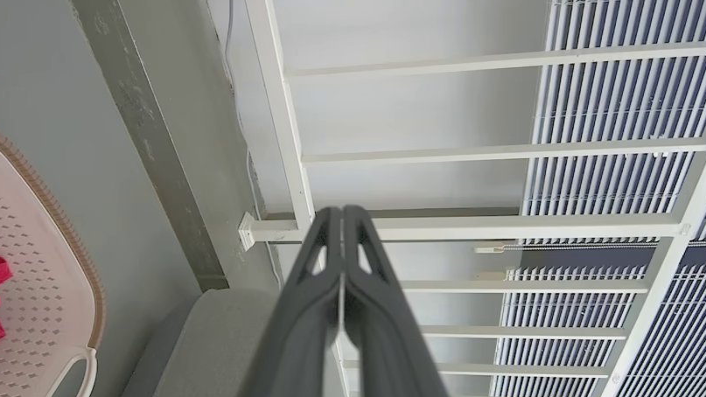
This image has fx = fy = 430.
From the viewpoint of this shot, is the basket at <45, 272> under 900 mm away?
Yes

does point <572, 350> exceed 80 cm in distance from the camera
Yes

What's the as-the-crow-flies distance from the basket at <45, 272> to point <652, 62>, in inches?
38.0 in

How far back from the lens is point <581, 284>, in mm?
1098 mm

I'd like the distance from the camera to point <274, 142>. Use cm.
112.5 cm

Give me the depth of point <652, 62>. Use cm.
76.0 cm

